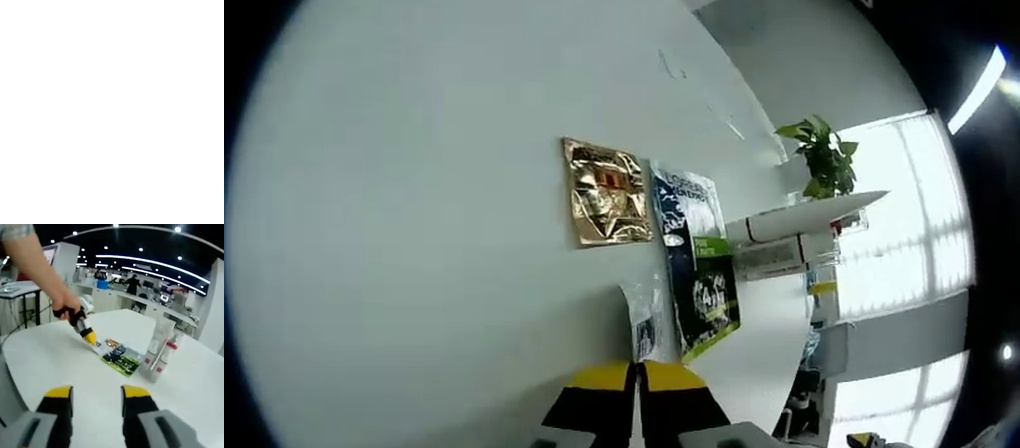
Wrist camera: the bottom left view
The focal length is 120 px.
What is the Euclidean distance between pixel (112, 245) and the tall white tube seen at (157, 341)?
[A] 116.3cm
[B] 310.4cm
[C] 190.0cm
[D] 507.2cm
D
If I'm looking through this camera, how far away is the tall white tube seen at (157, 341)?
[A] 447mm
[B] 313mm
B
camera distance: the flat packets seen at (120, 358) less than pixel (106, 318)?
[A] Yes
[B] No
A
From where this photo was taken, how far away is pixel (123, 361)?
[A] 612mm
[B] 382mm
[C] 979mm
B
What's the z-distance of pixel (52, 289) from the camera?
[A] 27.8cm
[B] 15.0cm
A
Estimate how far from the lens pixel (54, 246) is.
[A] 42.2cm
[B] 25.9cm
A
